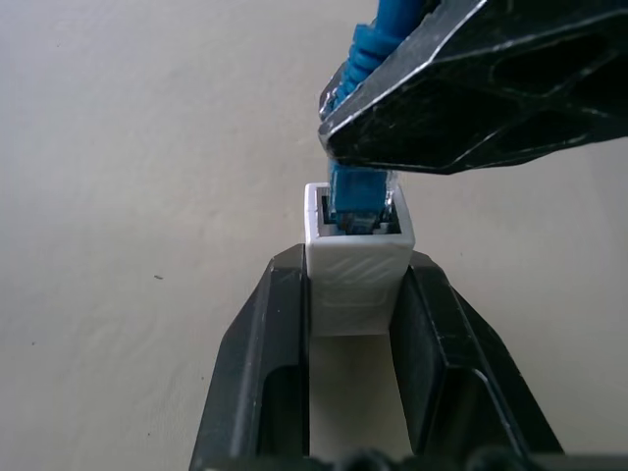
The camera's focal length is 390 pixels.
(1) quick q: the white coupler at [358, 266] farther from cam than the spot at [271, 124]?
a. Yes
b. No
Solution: b.
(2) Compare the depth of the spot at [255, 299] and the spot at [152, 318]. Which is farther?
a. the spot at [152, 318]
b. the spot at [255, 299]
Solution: a.
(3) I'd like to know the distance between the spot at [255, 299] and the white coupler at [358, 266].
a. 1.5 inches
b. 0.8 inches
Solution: b.
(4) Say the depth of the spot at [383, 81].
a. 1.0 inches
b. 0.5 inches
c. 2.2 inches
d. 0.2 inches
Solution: c.
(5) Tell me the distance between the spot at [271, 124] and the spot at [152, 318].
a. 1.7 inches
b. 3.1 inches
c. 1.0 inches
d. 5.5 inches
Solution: b.
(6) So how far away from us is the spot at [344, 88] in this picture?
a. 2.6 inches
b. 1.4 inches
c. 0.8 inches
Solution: a.
